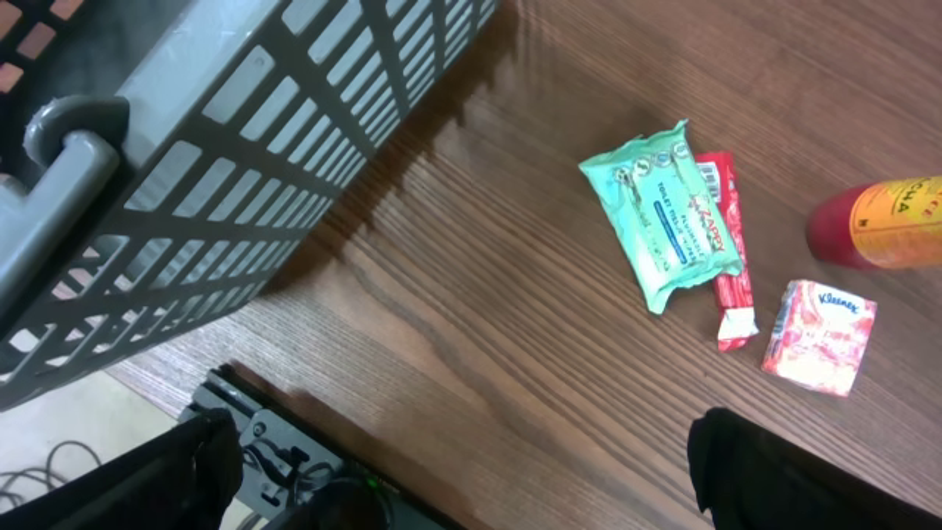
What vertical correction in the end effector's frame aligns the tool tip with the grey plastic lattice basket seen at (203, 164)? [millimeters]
It's 34mm up.

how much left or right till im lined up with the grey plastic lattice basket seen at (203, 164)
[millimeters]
Approximately 87mm left.

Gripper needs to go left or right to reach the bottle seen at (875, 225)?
It's right for the bottle seen at (875, 225).

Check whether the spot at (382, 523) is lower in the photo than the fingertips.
Yes.

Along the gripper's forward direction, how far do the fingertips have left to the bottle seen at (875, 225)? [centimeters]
Close to 21.6cm.

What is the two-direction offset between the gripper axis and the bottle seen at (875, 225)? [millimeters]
Move 261mm right and 39mm down.

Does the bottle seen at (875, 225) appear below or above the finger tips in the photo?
The bottle seen at (875, 225) appears above the finger tips in the photo.

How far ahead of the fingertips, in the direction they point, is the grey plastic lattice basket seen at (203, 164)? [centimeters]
Approx. 8.3cm.

